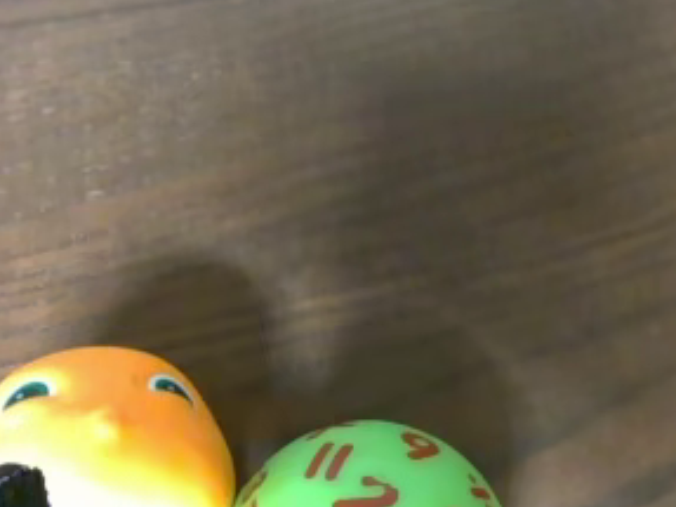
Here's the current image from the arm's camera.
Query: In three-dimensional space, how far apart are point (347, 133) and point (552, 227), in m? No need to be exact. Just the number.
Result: 0.07
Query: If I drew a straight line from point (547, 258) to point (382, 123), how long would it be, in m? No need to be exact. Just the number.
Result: 0.07
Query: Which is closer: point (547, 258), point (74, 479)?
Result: point (74, 479)
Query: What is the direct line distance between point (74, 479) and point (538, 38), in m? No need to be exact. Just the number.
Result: 0.18
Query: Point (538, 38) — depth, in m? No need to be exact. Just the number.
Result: 0.24
